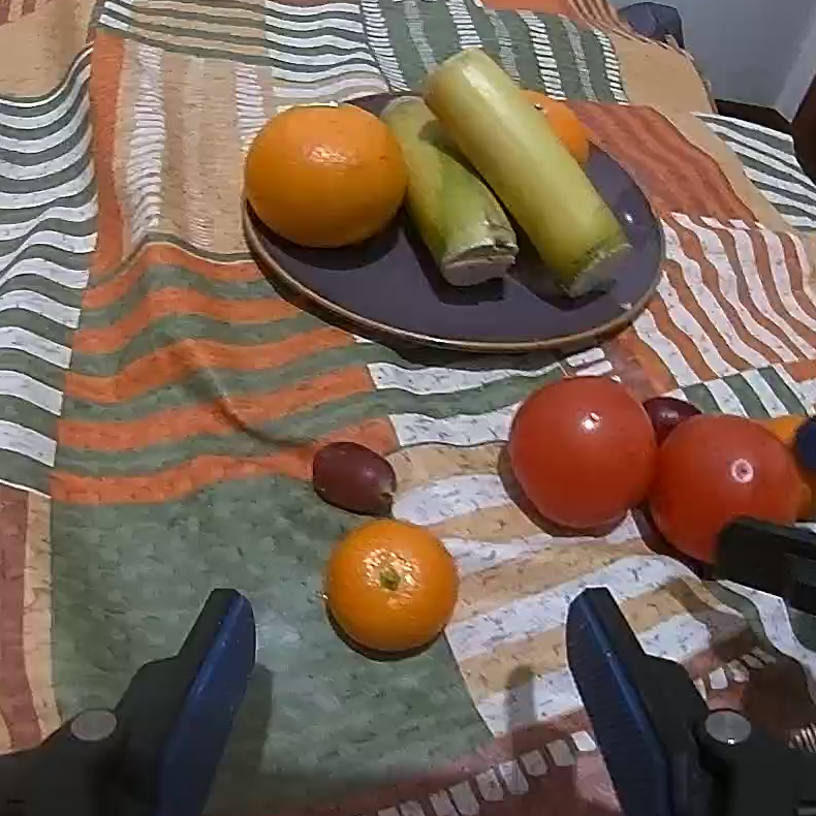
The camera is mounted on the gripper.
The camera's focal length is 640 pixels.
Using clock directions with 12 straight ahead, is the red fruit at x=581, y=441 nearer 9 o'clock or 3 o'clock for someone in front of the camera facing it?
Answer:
9 o'clock
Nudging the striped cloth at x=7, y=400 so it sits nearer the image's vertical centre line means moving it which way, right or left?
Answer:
right
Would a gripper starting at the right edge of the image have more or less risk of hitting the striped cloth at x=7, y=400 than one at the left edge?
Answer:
less
